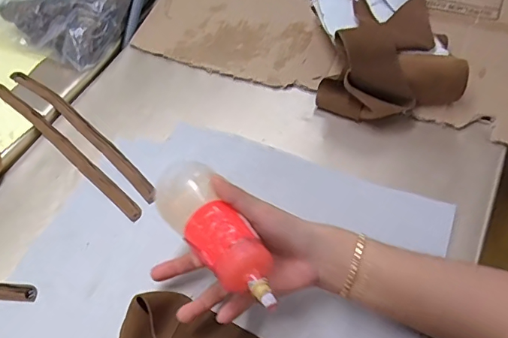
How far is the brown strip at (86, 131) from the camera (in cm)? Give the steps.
Edge pixels: (19, 73), (153, 195)
Physical size: about 23.9 cm
Apparent size = sqrt((153 - 19)^2 + (195 - 73)^2) = 181 px
Focal length: about 460 px
Depth = focal length * physical size / apparent size = 460 * 23.9 / 181 = 60.7 cm
